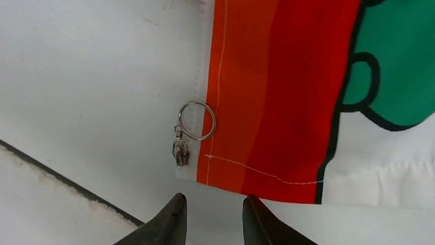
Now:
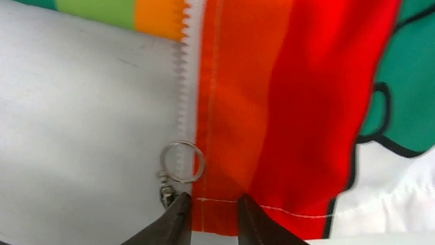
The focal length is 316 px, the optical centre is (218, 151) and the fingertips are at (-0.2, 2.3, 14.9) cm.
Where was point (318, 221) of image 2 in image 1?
[309, 187]
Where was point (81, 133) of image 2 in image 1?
[114, 86]
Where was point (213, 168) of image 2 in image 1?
[219, 129]
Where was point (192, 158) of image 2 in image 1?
[202, 118]
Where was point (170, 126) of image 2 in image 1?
[188, 85]
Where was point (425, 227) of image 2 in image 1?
[420, 206]
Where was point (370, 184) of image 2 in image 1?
[359, 154]
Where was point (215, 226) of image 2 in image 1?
[219, 182]
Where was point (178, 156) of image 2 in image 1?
[192, 115]
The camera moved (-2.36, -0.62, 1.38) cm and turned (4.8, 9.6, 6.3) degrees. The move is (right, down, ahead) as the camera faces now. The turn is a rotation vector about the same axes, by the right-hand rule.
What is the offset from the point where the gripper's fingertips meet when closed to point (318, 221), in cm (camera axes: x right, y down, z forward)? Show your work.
In image 1: (309, 187)
Lens distortion: small
Corrected for the turn = (309, 187) rotated by (-4.8, -9.6, -6.3) degrees = (259, 205)
Disparity in x = 259 - 318 = -59 px
Pixels from centre = 259 - 218 = 41 px
Depth = (focal length * move right - pixels from centre * move ahead) / disparity = (316 * (-2.36) - 41 * 1.38) / (-59) = (-745.76 - 56.58) / (-59) = -802.34 / (-59) = 13.6 cm
Right of the camera = (x - centre x) * depth / focal length = (318 - 218) * 13.6 / 316 = 4.3 cm
Down from the camera = (y - centre y) * depth / focal length = (221 - 151) * 13.6 / 316 = 3.0 cm
From the fingertips = (right, down, depth) - fingertips = (4.3, 3.0, 13.6) - (-0.2, 2.3, 14.9) = (4.5, 0.7, -1.3) cm
If I closed now, would that point be between the fingertips? maybe
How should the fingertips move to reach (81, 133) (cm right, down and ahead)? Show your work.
In image 1: (114, 86)
Lens distortion: small
Corrected for the turn = (114, 86) rotated by (-4.8, -9.6, -6.3) degrees = (47, 125)
Disparity in x = 47 - 81 = -34 px
Pixels from centre = 47 - 218 = -171 px
Depth = (focal length * move right - pixels from centre * move ahead) / disparity = (316 * (-2.36) - (-171) * 1.38) / (-34) = (-745.76 - (-235.98)) / (-34) = -509.78 / (-34) = 15.0 cm
Right of the camera = (x - centre x) * depth / focal length = (81 - 218) * 15.0 / 316 = -6.5 cm
Down from the camera = (y - centre y) * depth / focal length = (133 - 151) * 15.0 / 316 = -0.9 cm
From the fingertips = (right, down, depth) - fingertips = (-6.5, -0.9, 15.0) - (-0.2, 2.3, 14.9) = (-6.3, -3.2, 0.1) cm
If I closed now, would that point be between the fingertips? no
